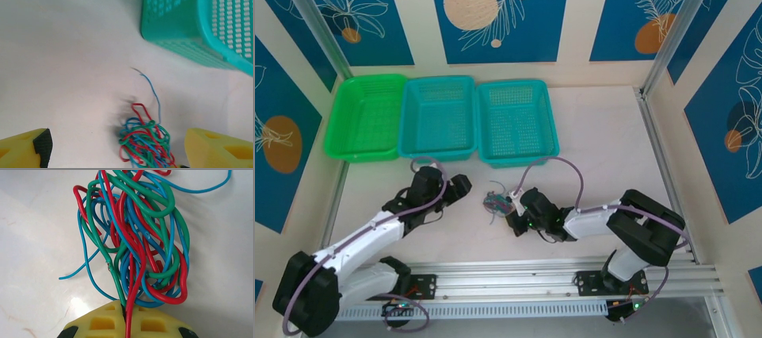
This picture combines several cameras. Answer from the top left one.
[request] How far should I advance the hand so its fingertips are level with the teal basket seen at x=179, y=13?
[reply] Roughly 11.5 centimetres.
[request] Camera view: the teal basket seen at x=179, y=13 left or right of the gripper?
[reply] Looks like right.
